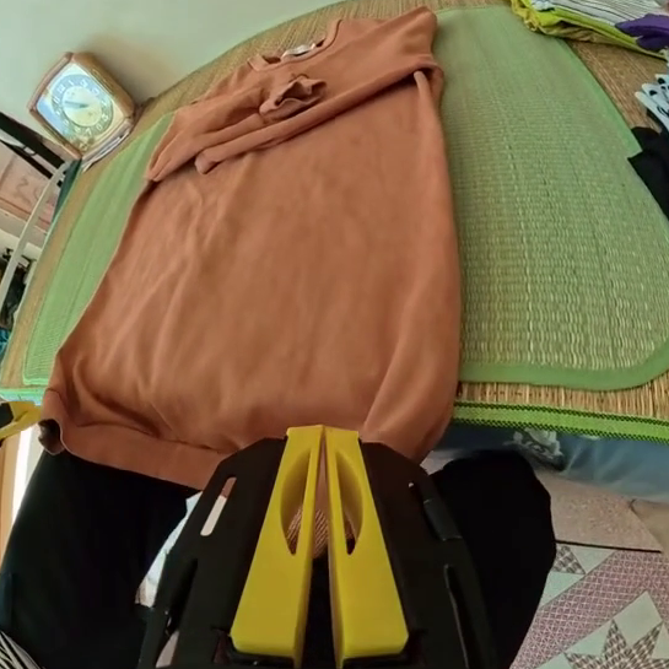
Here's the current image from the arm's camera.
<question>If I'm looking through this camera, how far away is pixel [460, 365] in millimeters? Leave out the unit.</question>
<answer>228</answer>
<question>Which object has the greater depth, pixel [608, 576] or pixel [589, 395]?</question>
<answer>pixel [608, 576]</answer>
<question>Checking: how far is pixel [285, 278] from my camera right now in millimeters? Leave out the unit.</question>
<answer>334</answer>
